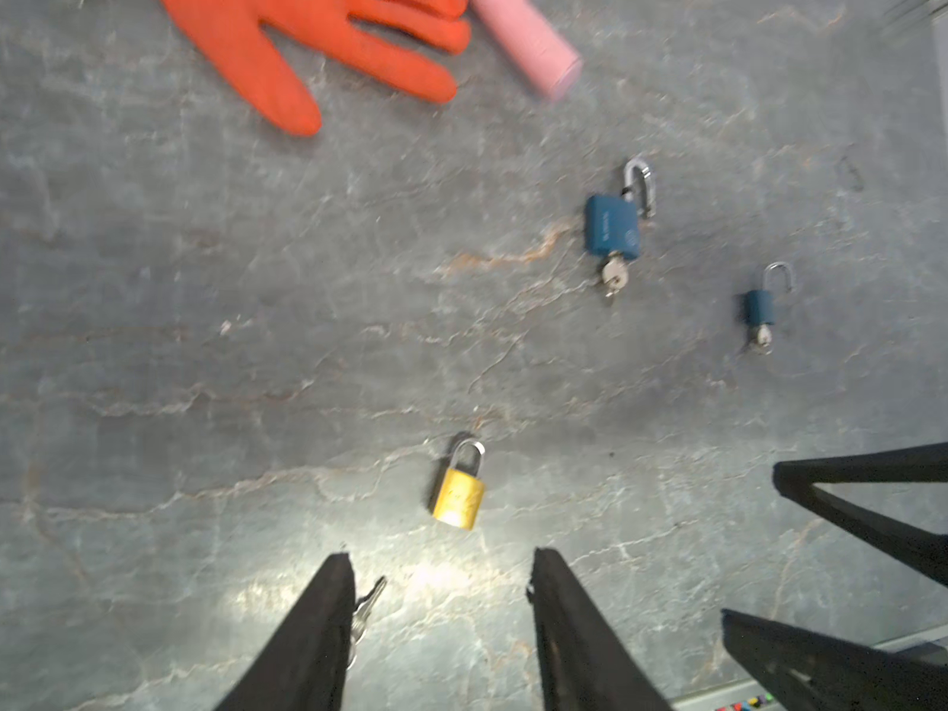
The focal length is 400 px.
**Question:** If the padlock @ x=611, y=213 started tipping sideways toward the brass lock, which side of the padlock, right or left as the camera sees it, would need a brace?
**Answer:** left

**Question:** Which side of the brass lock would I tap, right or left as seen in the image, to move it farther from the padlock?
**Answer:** right

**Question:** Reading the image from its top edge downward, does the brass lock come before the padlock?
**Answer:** no

